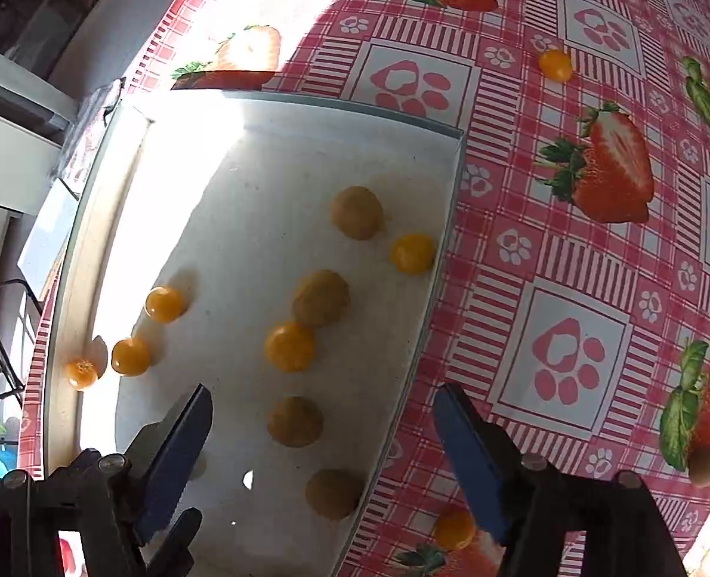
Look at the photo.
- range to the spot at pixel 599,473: 15.6 cm
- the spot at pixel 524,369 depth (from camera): 17.0 cm
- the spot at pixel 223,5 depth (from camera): 20.8 cm
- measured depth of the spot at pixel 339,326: 17.9 cm
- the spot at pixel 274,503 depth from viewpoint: 17.5 cm
